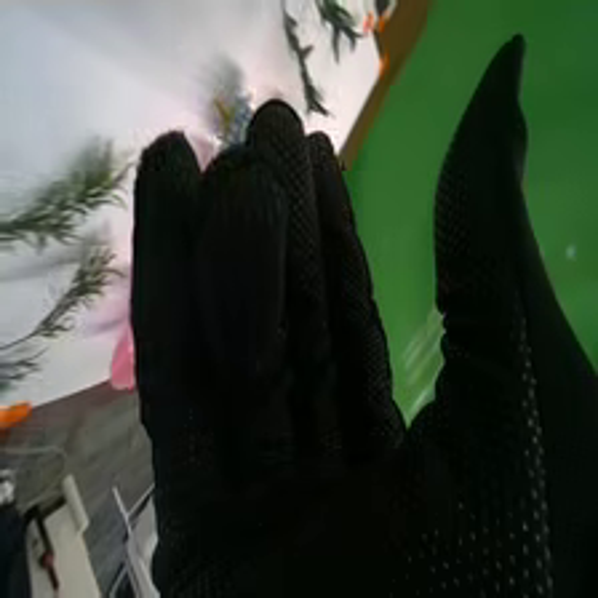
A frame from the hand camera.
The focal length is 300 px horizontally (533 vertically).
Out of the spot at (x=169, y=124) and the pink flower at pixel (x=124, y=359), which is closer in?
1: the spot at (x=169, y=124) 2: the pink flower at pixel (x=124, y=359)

1

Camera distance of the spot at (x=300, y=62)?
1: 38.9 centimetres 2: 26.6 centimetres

2

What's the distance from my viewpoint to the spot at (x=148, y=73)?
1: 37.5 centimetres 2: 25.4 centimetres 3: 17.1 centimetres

3

